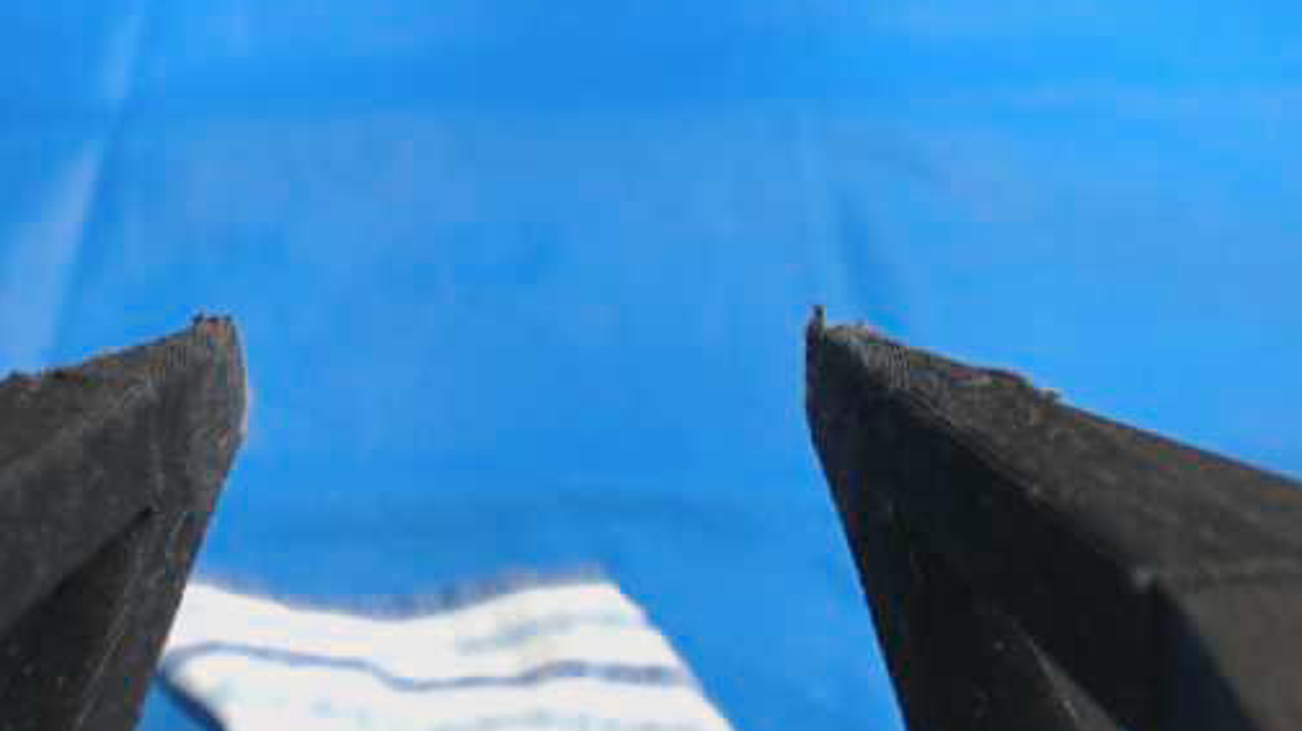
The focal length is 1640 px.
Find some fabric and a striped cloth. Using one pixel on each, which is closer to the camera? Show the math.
Fabric: at (523, 195), depth ~ 61.7 cm
Striped cloth: at (505, 719), depth ~ 44.8 cm
Compare the depths: 44.8 < 61.7
Closer: striped cloth
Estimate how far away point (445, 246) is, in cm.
60.1
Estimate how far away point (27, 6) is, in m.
0.719
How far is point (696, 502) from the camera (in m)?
0.513
